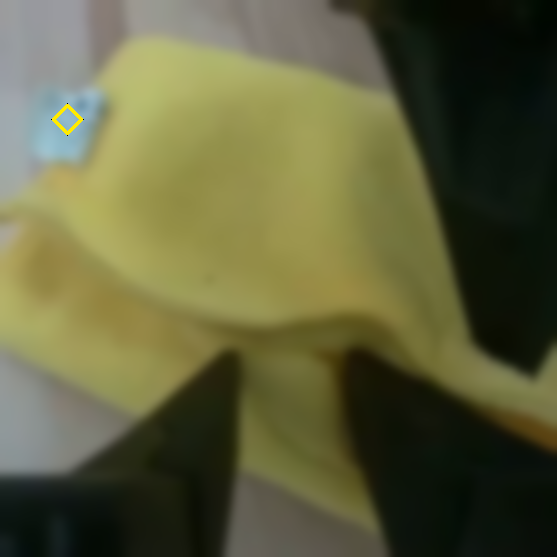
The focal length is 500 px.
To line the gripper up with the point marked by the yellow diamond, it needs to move 2.6 inches left.
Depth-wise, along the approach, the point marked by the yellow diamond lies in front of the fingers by 2.6 inches.
